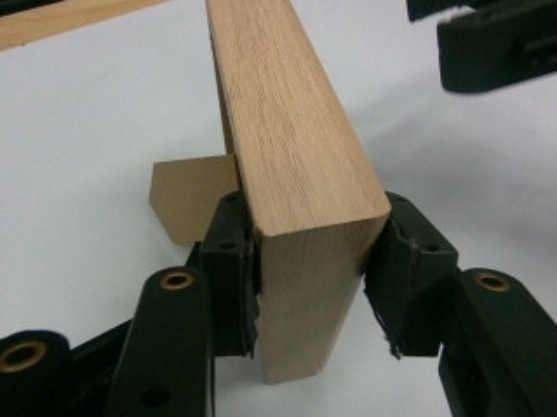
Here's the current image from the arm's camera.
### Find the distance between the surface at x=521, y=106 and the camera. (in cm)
31.7 cm.

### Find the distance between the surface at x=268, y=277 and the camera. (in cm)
7.6 cm.

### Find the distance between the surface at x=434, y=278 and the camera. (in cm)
6.6 cm.

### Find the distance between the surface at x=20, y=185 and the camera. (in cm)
21.8 cm.

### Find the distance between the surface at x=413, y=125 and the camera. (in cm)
28.7 cm.

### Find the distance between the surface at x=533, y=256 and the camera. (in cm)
22.2 cm.

